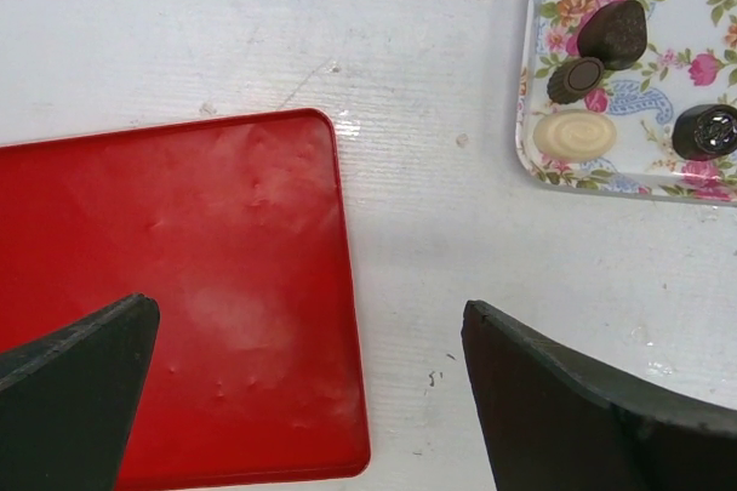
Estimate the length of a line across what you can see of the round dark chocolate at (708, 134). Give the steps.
Physical size ≈ 2.6 cm
Edge pixels: (708, 104), (708, 159)
Apparent size = 159 - 104 = 55 px
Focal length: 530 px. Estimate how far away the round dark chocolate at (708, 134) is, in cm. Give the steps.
Distance from the camera = focal length × physical size / apparent size = 530 × 2.6 / 55 = 25.1 cm
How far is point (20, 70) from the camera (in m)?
0.288
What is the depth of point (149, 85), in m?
0.284
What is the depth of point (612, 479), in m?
0.071
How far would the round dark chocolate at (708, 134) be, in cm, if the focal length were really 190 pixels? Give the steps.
Distance from the camera = focal length × physical size / apparent size = 190 × 2.6 / 55 = 9.0 cm
